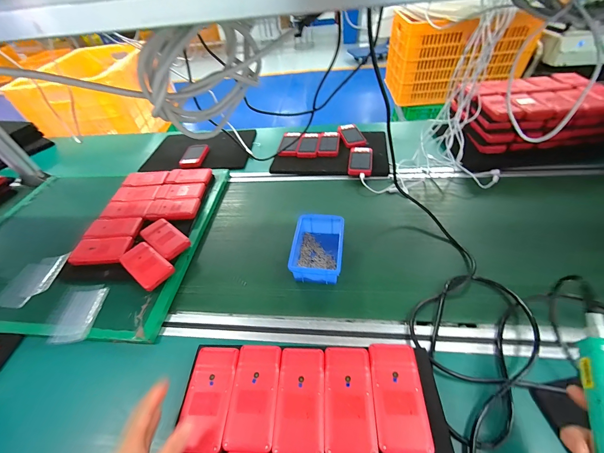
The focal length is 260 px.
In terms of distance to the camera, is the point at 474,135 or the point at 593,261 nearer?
the point at 593,261

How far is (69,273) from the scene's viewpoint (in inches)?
22.52

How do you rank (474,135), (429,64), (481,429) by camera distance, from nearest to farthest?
1. (481,429)
2. (474,135)
3. (429,64)

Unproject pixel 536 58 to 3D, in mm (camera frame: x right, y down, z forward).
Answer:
(1357, -975, 1519)

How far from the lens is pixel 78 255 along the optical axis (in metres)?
0.58

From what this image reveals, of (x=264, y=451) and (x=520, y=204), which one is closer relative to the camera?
(x=264, y=451)

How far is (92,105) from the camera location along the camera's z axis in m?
1.24

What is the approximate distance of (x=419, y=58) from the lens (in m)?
1.47

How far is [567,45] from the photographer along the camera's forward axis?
155.5 centimetres

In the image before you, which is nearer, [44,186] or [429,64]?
[44,186]

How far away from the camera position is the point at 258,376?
1.195 ft

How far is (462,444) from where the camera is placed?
336 mm

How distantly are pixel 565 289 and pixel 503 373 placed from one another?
153 mm

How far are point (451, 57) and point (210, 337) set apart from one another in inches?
69.41

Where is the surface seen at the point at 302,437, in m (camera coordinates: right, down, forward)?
(0.001, 0.256, 0.318)

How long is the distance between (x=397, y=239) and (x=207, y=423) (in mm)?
465

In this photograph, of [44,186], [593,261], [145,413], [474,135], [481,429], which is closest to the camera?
[145,413]

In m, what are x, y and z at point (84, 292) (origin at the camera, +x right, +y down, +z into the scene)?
(-0.437, 0.133, 0.525)

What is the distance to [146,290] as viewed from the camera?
1.660 ft

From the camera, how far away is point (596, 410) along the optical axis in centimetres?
26.2

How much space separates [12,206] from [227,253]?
0.75 meters

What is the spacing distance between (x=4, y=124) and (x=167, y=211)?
0.95m

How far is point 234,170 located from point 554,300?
0.79 metres
